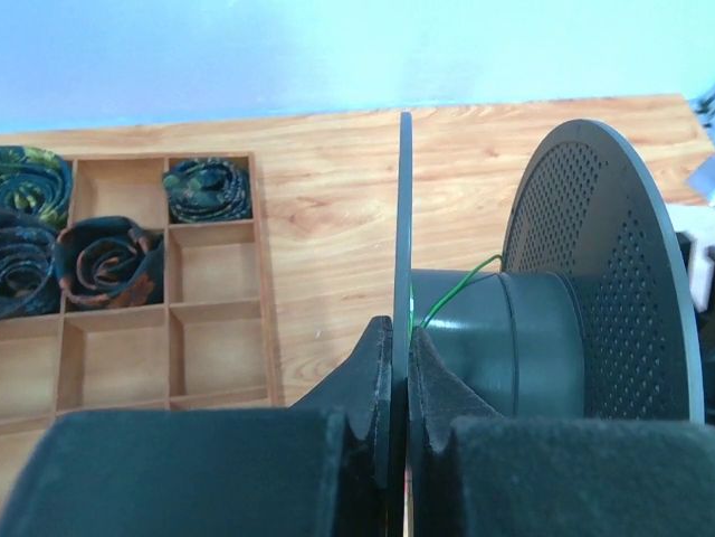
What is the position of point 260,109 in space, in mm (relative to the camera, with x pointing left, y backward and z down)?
(119, -618, -199)

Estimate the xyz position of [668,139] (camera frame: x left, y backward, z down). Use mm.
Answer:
(-489, -712, -203)

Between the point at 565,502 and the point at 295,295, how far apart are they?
501 mm

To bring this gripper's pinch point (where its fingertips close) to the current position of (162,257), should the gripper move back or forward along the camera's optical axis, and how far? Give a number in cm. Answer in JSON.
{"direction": "forward", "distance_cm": 31.7}

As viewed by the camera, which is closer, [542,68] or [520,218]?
[520,218]

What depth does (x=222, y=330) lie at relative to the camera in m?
0.496

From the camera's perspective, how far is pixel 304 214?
1.866 ft

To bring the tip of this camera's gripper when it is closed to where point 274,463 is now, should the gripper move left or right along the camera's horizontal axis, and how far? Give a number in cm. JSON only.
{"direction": "left", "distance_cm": 1.9}

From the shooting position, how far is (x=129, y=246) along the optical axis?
467 mm

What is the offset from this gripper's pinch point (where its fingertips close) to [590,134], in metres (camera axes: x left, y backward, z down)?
(-0.063, -0.004, -0.064)

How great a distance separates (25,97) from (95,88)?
0.227ft

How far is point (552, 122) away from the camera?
0.691m

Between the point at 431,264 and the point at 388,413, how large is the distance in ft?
1.598

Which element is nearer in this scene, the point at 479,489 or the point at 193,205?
the point at 479,489

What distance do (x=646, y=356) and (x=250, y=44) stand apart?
20.77 inches

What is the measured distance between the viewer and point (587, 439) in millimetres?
32

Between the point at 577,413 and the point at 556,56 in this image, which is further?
the point at 556,56

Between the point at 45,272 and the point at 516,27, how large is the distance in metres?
0.577

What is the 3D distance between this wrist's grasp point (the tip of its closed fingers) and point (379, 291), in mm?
390

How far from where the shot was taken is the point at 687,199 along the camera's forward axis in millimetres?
661

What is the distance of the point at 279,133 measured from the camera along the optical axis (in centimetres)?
61.6

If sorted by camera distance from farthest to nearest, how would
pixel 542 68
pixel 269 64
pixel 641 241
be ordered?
1. pixel 542 68
2. pixel 269 64
3. pixel 641 241

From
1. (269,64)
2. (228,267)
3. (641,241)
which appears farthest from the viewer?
(269,64)

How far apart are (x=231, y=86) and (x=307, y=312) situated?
0.282 meters

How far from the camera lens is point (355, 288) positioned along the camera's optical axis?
53.6cm

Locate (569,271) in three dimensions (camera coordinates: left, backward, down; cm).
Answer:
(-7.5, -16.3, 0.1)

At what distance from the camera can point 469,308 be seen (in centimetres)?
16.5
